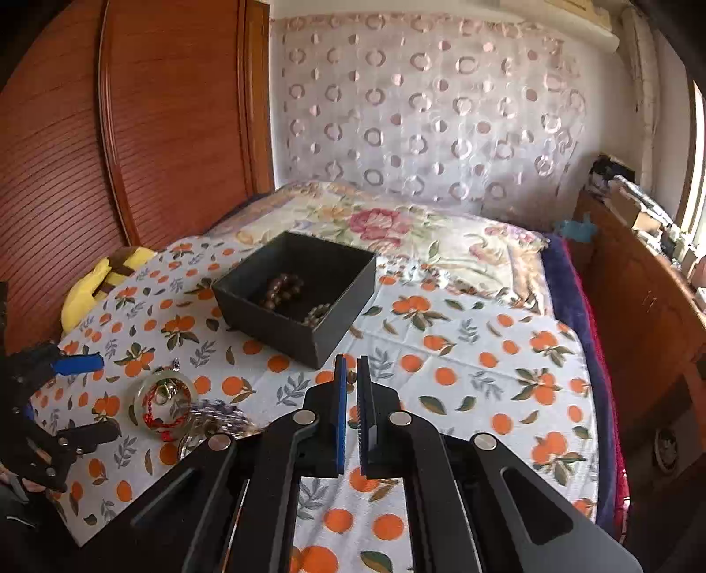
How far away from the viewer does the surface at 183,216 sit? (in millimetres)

About 913 mm

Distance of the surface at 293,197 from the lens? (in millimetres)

About 1238 mm

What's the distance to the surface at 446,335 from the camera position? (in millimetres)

About 274 mm

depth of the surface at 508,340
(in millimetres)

About 264 mm

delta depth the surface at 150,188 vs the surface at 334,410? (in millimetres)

About 632 mm

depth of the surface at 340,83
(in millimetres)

About 1547 mm

